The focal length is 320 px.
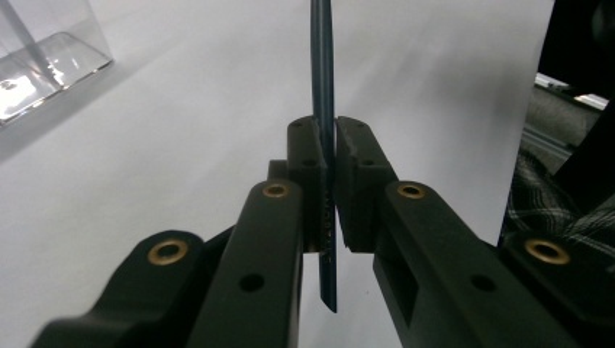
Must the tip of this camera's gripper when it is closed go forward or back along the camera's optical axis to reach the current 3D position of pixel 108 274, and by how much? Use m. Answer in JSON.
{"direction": "forward", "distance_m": 0.050}

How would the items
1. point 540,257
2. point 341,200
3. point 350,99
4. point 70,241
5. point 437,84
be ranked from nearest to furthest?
1. point 540,257
2. point 341,200
3. point 70,241
4. point 350,99
5. point 437,84

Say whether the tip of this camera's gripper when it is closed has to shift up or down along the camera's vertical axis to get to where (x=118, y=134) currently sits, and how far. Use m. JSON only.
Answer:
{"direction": "up", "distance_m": 0.022}

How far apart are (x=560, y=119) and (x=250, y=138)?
183.0 cm

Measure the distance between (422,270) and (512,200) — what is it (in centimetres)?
30.9

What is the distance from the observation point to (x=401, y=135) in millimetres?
237

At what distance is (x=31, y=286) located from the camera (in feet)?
0.493

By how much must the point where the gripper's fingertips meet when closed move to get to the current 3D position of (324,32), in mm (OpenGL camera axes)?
(1, 47, -7)

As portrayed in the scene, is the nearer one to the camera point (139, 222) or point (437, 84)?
point (139, 222)

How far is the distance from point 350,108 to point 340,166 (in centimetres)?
15.4

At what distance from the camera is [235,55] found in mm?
264

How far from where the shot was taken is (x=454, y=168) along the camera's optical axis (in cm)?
22.5

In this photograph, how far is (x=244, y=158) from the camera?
20.7 cm

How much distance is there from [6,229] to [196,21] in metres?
0.214

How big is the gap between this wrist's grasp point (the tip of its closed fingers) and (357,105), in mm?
154

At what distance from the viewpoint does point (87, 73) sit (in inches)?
8.92

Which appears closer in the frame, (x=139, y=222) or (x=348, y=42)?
(x=139, y=222)

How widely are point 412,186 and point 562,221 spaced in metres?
0.303

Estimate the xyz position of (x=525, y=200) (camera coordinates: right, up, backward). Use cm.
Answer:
(21.6, -2.6, -30.9)

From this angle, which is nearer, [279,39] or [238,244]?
[238,244]

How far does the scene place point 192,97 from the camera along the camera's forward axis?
9.10 inches

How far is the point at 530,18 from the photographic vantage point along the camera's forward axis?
37.1 cm

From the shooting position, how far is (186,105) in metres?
0.226

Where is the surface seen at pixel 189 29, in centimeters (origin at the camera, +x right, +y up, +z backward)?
(-10.4, 12.7, -27.5)

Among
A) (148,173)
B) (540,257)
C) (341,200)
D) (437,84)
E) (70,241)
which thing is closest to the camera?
(540,257)

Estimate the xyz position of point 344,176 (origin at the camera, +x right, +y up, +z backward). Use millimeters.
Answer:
(11, -1, -96)
